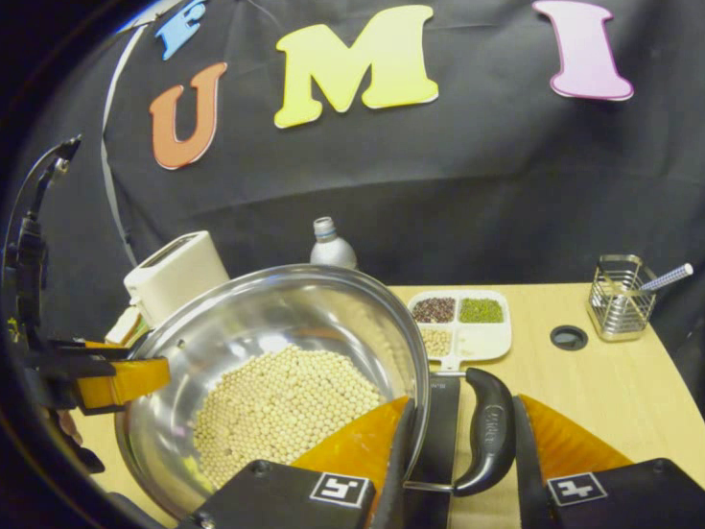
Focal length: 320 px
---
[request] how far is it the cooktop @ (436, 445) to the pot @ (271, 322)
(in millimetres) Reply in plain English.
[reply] approx 193mm
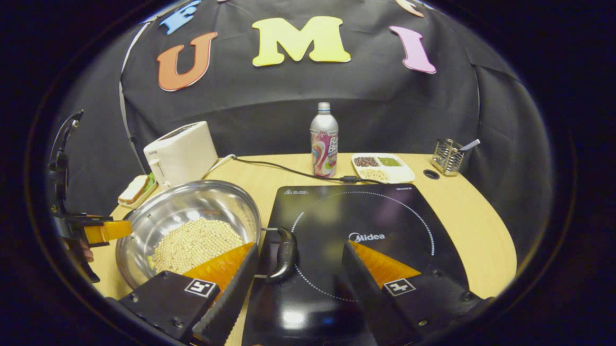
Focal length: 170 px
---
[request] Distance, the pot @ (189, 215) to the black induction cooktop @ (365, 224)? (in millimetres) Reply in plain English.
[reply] Around 310mm.
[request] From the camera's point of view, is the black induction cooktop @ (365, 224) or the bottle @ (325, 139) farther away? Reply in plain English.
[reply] It's the bottle.
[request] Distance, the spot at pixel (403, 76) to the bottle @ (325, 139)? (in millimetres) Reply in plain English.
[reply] Straight line: 493mm.
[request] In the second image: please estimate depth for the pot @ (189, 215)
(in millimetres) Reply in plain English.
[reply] Maybe 255mm.
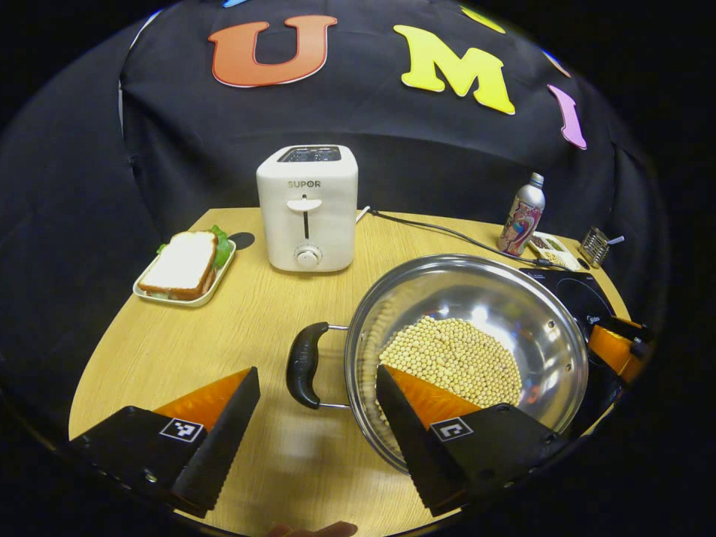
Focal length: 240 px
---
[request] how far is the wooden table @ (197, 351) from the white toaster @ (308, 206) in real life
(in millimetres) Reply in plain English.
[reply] 213mm or so.
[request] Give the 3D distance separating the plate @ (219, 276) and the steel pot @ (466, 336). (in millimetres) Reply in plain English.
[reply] About 310mm, straight-line.
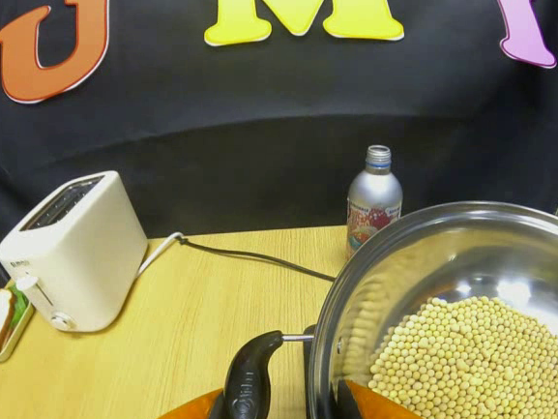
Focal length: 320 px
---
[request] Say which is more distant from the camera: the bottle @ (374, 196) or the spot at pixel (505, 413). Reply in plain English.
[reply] The bottle @ (374, 196), by depth.
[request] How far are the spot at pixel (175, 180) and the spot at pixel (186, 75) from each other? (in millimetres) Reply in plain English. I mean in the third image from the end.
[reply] roughly 502mm
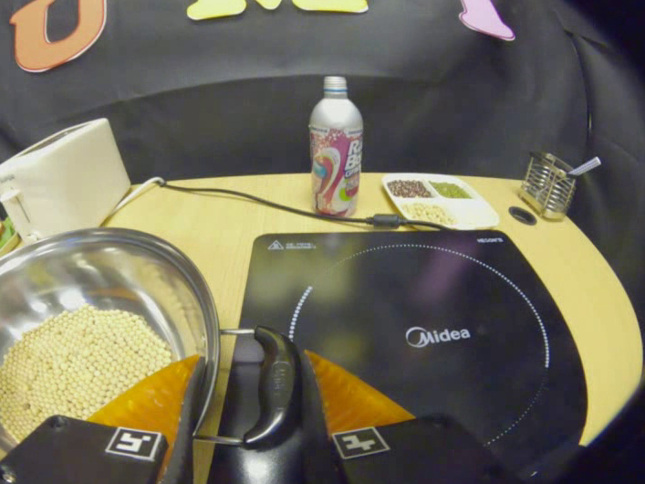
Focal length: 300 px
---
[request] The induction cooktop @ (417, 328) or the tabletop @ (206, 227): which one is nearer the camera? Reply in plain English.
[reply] The nearer one is the induction cooktop.
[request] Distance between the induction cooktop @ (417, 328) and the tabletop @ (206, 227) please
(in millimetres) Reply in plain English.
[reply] Looks like 282mm.
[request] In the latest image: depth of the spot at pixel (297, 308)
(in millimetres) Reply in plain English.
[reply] 198mm.
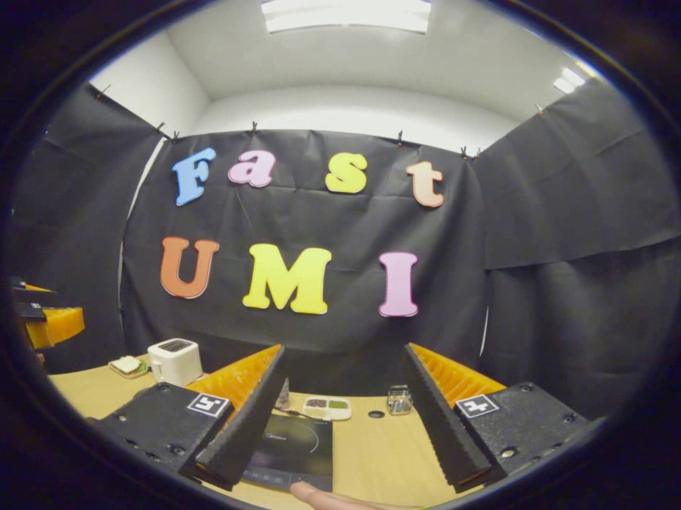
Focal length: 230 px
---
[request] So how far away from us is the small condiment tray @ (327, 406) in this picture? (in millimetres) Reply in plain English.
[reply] It's about 596mm away.
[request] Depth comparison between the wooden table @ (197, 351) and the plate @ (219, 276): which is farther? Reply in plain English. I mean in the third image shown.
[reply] The plate is the more distant one.
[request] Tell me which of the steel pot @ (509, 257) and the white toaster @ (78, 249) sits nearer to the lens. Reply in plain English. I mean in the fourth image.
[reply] The steel pot is in front.
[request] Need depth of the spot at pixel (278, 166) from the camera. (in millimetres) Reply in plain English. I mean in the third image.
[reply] About 229mm.
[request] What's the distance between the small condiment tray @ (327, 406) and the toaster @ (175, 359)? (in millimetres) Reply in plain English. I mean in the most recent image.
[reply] Somewhere around 542mm.
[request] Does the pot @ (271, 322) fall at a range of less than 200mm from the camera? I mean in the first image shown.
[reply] no
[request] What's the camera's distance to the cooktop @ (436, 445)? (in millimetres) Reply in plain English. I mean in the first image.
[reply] Maybe 210mm.
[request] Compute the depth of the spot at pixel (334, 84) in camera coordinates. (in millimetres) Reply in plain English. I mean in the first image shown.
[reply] Roughly 535mm.
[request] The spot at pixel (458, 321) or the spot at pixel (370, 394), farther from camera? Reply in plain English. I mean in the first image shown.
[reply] The spot at pixel (458, 321) is the farther one.
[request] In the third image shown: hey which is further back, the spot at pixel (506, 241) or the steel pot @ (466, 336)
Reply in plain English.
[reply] The spot at pixel (506, 241) is the more distant one.
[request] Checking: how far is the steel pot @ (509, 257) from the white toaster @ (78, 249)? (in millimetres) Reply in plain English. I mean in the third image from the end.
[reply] Best guess: 428mm.
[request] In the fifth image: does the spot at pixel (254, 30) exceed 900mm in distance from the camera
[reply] no
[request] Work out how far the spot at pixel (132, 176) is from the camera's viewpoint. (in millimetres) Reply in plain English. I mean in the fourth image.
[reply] Somewhere near 545mm.
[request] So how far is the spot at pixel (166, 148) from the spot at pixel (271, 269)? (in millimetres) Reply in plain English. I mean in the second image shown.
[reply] I'd say 376mm.
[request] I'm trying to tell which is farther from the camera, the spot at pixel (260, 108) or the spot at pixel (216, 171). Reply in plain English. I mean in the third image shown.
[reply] Probably the spot at pixel (216, 171).
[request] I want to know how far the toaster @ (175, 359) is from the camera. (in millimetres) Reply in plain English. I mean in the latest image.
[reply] Looks like 520mm.
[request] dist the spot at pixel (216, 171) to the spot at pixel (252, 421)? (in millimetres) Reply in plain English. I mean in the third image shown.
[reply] It comes to 562mm.
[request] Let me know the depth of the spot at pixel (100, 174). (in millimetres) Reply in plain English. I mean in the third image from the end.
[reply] Depth: 423mm.
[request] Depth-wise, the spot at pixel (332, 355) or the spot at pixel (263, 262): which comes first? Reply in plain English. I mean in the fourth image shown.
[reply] The spot at pixel (332, 355) is nearer.
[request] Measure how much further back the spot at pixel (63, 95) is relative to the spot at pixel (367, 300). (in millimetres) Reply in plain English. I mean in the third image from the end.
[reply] It's 268mm farther away.
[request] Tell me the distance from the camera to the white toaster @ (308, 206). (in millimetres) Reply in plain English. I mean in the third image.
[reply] 236mm.
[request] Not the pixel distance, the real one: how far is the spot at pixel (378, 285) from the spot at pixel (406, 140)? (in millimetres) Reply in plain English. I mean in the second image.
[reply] Around 695mm.
